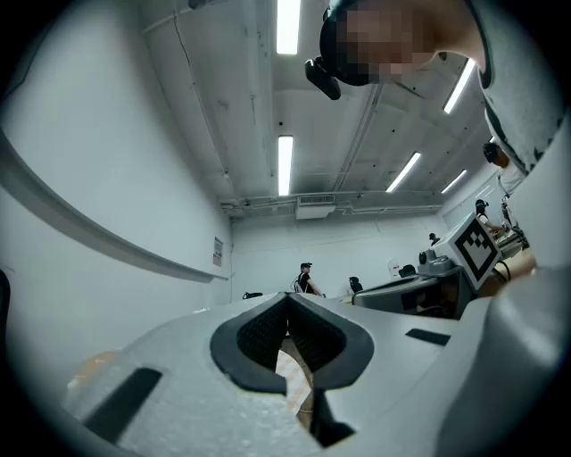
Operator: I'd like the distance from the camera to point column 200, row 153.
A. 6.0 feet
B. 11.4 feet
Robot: A
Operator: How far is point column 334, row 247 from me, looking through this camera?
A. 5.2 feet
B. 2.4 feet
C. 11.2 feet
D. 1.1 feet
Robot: C
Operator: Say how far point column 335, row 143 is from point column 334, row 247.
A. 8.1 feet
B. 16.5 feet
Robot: A
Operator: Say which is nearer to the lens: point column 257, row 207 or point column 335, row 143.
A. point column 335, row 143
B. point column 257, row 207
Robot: A
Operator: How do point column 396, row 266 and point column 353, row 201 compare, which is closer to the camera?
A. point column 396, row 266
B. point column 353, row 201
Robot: A
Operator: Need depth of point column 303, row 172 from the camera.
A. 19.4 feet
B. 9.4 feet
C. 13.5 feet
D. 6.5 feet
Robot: B
